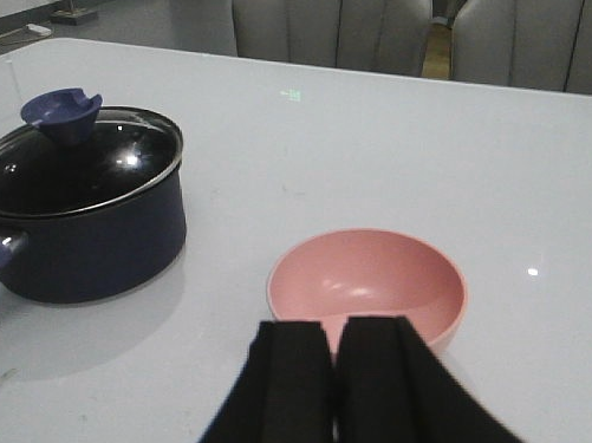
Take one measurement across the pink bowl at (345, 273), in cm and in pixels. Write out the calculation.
True size ≈ 13.1 cm
Edge pixels: (267, 291), (466, 291)
Size in the image = 466 − 267 = 199 px
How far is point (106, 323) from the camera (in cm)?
44.6
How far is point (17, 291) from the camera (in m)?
0.461
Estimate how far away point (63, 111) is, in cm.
46.1
